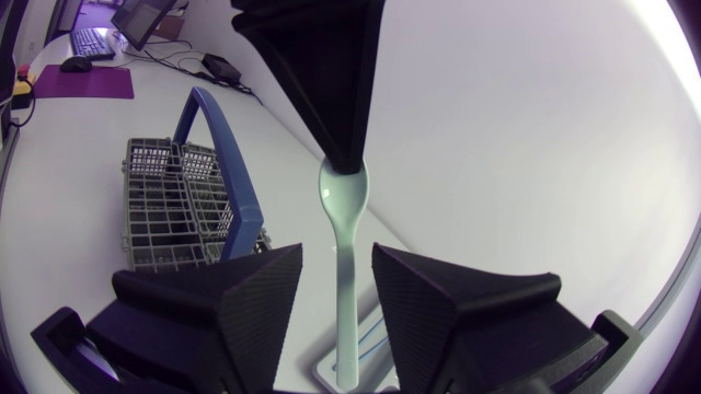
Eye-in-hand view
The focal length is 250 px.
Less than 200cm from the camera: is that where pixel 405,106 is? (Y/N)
Y
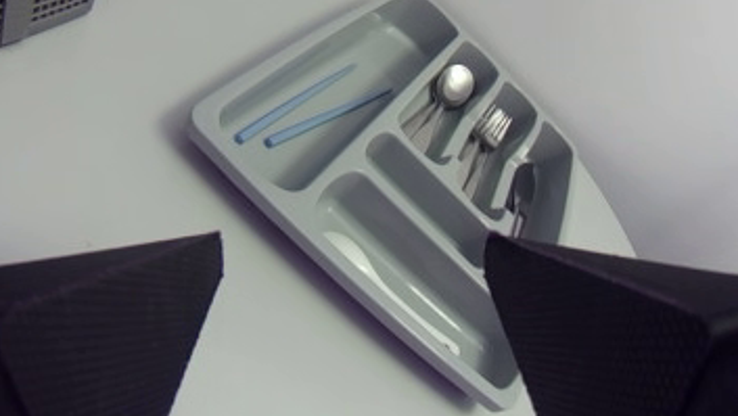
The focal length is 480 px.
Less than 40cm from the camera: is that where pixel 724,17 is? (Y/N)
N
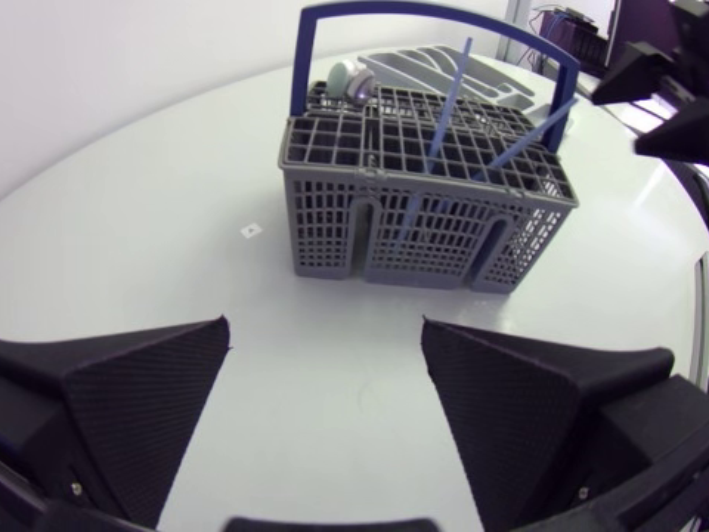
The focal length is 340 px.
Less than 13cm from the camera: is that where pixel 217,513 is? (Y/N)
N
